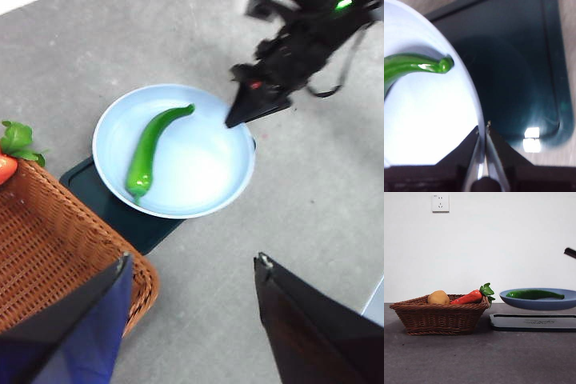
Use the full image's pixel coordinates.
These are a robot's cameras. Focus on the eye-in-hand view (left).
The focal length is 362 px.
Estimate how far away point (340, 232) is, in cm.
49.9
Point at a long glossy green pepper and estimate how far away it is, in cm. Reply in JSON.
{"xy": [150, 151], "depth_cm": 49.2}
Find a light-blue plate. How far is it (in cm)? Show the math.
Location: (209, 171)
Opposite edges: (92, 151), (254, 151)
Size in pixels = 254 − 92 = 162 px
Real size ≈ 21.9 cm
Distance from the camera = focal length × real size / size in pixels = 362 × 21.9 / 162 = 48.9 cm
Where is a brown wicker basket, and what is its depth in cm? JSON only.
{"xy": [30, 265], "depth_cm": 41.9}
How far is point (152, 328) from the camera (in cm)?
40.8
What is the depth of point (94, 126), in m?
0.558
